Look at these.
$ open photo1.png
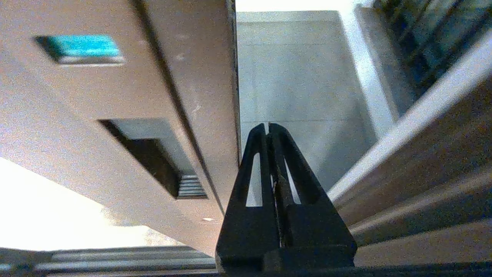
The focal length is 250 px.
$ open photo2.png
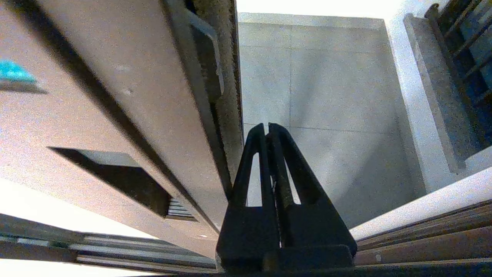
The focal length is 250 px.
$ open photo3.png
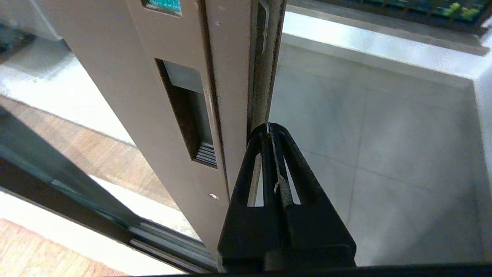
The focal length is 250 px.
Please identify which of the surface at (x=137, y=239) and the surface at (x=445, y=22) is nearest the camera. the surface at (x=137, y=239)
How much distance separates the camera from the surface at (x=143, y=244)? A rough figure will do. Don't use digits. one hundred one centimetres
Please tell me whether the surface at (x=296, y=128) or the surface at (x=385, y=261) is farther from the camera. the surface at (x=296, y=128)
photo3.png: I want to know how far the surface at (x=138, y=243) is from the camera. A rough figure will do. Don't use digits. one hundred one centimetres
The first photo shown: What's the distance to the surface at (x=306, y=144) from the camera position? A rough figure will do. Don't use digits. one hundred twenty-three centimetres
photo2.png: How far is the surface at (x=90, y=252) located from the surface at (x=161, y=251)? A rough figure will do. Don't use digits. thirty-one centimetres
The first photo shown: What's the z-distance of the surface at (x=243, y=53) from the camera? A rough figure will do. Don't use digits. one hundred forty-seven centimetres
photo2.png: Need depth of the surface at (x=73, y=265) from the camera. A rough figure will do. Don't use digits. ninety-nine centimetres
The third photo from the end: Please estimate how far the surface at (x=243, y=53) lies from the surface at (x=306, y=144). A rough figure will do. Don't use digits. sixty-seven centimetres
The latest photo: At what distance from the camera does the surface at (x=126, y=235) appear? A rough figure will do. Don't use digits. ninety-nine centimetres
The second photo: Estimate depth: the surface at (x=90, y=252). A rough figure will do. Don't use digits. one hundred centimetres
